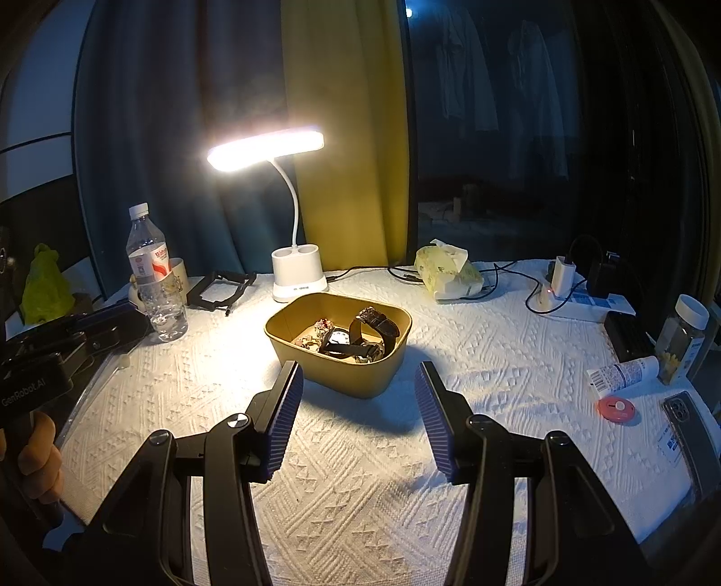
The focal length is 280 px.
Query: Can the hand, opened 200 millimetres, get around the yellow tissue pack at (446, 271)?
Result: Yes
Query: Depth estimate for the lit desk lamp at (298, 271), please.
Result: It's about 503 millimetres away.
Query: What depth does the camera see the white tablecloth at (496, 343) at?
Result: I'd estimate 337 millimetres.
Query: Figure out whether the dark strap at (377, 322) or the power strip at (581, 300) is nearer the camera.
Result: The dark strap is in front.
